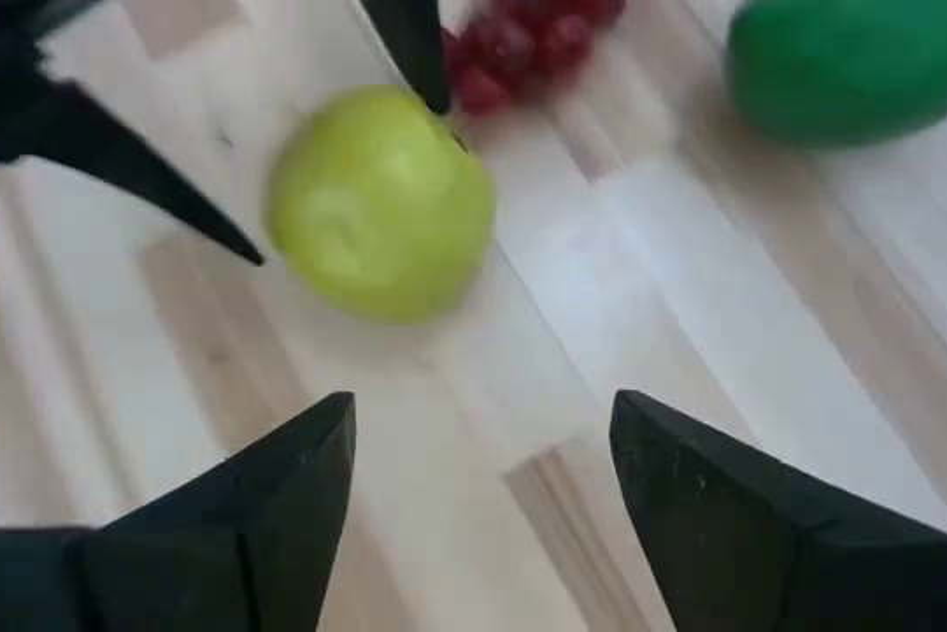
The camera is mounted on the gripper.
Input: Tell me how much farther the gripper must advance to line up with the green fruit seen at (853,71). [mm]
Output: Looks like 98 mm.
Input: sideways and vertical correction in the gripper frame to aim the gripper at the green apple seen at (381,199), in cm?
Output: Shift 2.6 cm left and 3.0 cm up.
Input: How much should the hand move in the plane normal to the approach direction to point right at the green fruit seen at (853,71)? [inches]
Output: Move 4.7 in right and 2.6 in up.
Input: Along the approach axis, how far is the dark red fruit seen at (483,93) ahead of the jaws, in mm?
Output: Still 134 mm.
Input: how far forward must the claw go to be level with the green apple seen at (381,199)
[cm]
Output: 7.2 cm or so.
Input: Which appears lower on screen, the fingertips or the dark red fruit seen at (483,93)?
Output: The fingertips are lower in the photo.
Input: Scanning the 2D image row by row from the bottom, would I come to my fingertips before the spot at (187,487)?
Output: No.
